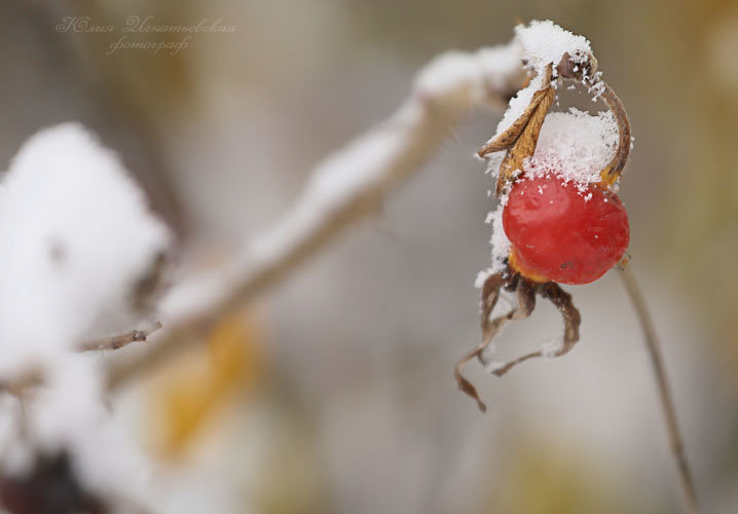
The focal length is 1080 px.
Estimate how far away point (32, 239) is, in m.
0.120
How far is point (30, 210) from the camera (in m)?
0.124
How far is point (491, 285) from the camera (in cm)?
12.2
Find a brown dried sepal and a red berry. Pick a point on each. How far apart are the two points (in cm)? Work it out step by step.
Brown dried sepal: at (517, 314), depth ≈ 11.9 cm
Red berry: at (564, 230), depth ≈ 11.7 cm
Difference in the image plane ≈ 1.0 cm
Depth difference = 11.9 - 11.7 = 0.2 cm
Distance = √(difference in the image plane² + depth difference²) = √(1.0² + 0.2²) = 1.0 cm
